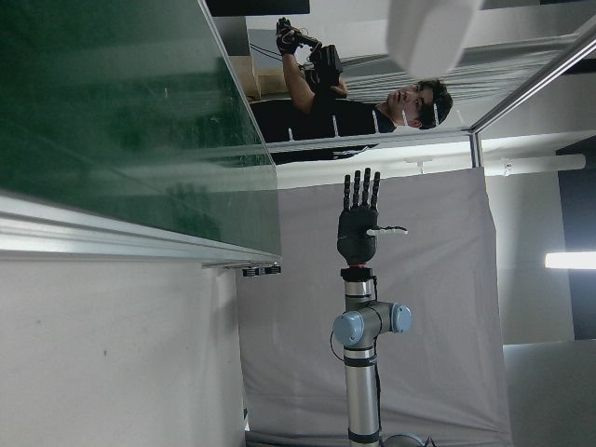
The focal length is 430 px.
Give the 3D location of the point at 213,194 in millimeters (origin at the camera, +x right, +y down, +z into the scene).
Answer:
(-94, -32, 472)

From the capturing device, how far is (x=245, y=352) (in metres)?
1.59

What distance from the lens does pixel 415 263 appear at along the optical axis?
1.56 metres

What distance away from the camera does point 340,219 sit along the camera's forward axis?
4.103ft

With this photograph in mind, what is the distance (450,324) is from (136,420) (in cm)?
116.9

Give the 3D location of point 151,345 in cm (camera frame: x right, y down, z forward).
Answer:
(-26.5, 21.7, 76.8)

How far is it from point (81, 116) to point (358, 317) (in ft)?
3.11

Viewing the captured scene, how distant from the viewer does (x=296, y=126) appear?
176.7cm

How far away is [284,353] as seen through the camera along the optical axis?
158.0cm

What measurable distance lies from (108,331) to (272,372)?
41.64 inches

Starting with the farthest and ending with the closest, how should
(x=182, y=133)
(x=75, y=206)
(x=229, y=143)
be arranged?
(x=229, y=143), (x=182, y=133), (x=75, y=206)

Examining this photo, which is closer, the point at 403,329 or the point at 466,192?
the point at 403,329

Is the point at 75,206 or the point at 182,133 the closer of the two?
the point at 75,206

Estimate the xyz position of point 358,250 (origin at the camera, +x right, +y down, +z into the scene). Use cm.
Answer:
(16.5, 7.5, 120.7)

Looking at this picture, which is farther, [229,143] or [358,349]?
[358,349]

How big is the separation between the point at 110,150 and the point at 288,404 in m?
1.52

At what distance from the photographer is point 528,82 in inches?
44.19

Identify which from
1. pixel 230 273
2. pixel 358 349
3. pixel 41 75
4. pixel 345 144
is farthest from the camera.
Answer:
pixel 345 144

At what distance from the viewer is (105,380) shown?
60.1 centimetres

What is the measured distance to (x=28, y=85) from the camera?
0.533ft

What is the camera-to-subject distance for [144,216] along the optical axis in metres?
0.27

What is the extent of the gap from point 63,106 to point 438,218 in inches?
59.28

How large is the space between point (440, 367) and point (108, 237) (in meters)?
1.53
